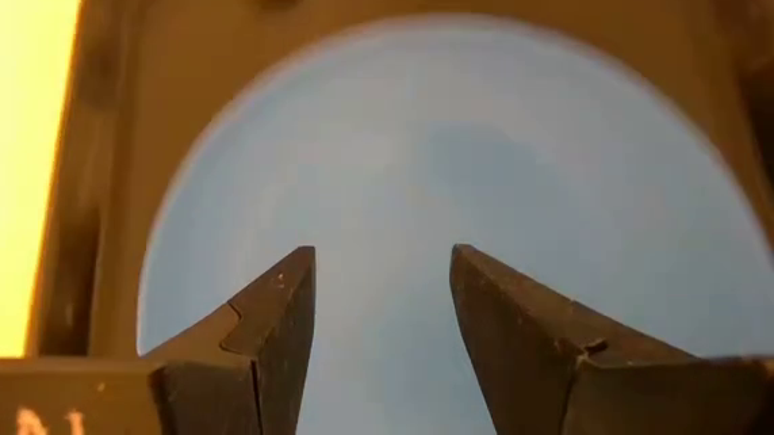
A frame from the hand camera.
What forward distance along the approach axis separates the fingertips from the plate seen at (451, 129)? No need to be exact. 10 cm
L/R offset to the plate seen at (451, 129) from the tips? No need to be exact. right 4 cm
